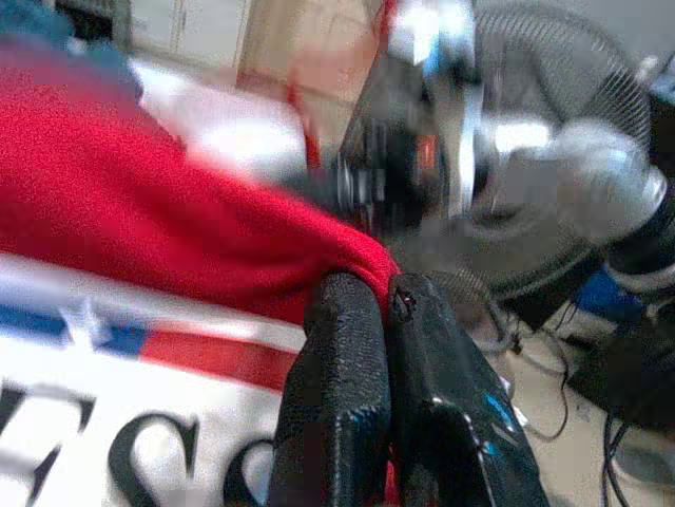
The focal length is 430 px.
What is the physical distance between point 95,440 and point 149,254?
6.1 centimetres

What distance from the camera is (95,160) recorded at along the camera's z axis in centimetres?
10.2

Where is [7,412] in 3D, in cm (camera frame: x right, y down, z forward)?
(-9.6, 4.5, 12.4)

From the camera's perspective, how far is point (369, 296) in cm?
7.9

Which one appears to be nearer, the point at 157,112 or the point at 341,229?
the point at 341,229

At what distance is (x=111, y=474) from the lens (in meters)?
0.122

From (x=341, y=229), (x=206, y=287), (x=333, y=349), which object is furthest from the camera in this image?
(x=206, y=287)

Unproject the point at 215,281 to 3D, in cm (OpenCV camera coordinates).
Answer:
(-3.3, 0.7, 11.3)

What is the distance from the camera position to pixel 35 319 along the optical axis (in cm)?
13.2

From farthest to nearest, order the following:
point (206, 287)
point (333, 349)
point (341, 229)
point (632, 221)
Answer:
point (632, 221)
point (206, 287)
point (341, 229)
point (333, 349)

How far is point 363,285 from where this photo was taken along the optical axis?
0.270 ft

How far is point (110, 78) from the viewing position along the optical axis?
432 mm

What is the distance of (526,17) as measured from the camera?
54.9 centimetres

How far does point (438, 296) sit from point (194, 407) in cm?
9.1

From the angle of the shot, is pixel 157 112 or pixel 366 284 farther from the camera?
pixel 157 112

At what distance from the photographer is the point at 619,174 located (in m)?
0.259

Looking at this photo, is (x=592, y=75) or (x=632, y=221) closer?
(x=632, y=221)

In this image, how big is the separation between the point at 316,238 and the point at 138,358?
81 mm

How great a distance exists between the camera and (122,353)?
133 mm

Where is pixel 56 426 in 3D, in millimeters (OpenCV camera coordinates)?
(-84, 50, 126)

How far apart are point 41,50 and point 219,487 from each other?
43.0 centimetres

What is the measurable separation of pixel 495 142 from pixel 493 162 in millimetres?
11
